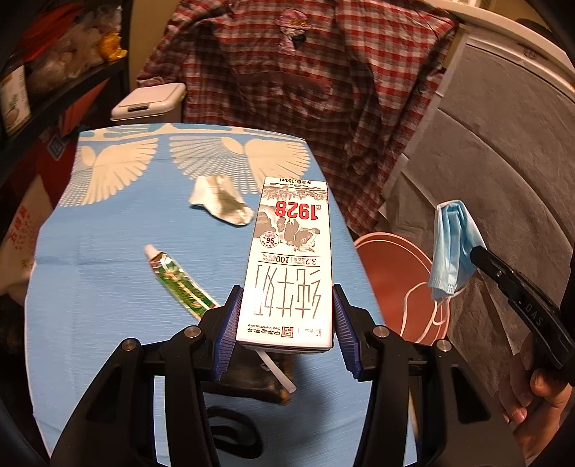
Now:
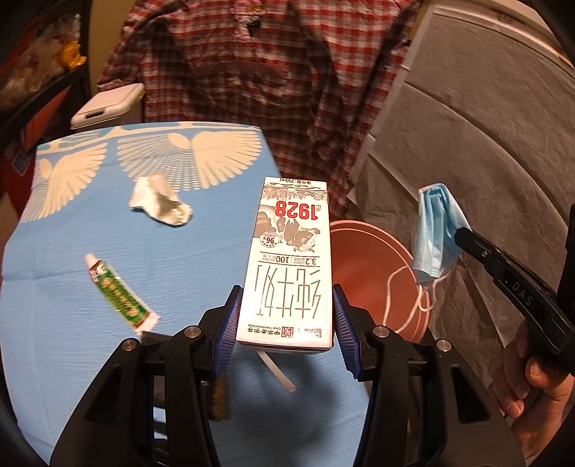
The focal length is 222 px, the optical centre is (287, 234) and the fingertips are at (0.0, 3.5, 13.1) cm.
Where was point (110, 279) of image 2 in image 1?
[173, 271]
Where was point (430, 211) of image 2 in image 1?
[447, 229]
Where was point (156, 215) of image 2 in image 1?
[218, 214]
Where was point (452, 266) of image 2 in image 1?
[470, 280]
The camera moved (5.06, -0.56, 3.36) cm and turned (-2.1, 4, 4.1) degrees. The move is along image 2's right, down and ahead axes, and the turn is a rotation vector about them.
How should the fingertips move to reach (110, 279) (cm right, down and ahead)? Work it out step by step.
Match in image 1: (173, 271)
Lens distortion: too large to triangulate
Depth ~ 17.6 cm
Right of the camera ~ -18.9 cm
Down from the camera ~ 4.8 cm
Offset = (right, down, depth) - fingertips = (-18.9, 4.8, 17.6) - (0.0, 3.5, 13.1) = (-18.9, 1.3, 4.5) cm
Between the fingers? no
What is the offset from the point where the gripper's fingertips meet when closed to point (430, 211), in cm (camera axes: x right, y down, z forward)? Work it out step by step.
Match in image 1: (447, 229)
Lens distortion: too large to triangulate
Depth ~ 18.2 cm
Right of the camera ~ 13.8 cm
Down from the camera ~ -2.2 cm
Offset = (right, down, depth) - fingertips = (13.8, -2.2, 18.2) - (0.0, 3.5, 13.1) = (13.8, -5.7, 5.1) cm
Between the fingers? no
